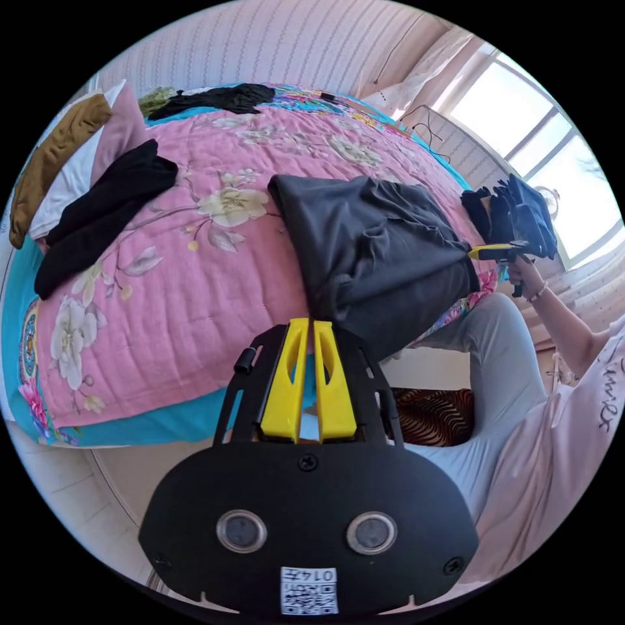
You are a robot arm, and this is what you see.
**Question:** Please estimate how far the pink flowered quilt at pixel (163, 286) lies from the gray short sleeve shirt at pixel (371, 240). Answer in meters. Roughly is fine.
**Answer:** I get 0.26 m.

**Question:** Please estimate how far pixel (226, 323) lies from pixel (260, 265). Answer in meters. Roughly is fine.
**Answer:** I get 0.08 m.

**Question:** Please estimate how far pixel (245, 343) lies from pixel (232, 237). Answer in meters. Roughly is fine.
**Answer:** I get 0.13 m.

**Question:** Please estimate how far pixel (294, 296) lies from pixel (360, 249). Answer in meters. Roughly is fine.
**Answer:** I get 0.11 m.

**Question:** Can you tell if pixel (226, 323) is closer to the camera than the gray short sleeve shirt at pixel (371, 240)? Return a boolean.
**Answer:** True

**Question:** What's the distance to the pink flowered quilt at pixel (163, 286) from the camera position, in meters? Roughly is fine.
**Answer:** About 0.16 m from the camera.

